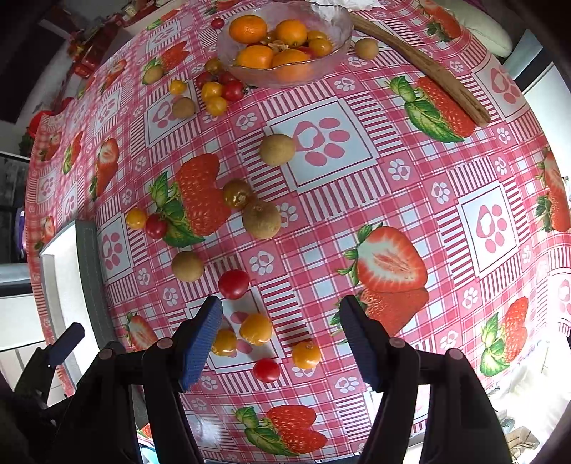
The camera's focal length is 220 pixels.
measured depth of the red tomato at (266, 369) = 15.1 centimetres
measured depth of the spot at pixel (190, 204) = 18.3 centimetres
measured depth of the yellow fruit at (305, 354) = 14.5 centimetres
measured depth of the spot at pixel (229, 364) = 17.3 centimetres
